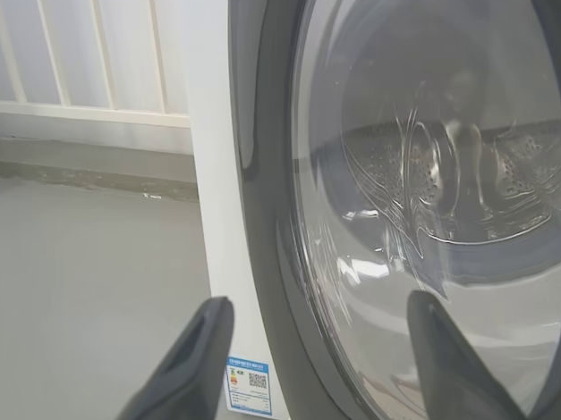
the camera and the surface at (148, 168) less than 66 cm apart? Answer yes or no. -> No
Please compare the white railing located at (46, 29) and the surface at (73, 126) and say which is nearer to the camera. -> white railing located at (46, 29)
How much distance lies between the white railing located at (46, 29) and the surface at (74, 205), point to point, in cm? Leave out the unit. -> 49
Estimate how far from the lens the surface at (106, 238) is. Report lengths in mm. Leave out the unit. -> 1185
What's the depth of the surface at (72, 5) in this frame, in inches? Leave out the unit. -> 50
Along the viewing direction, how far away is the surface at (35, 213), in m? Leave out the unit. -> 1.32
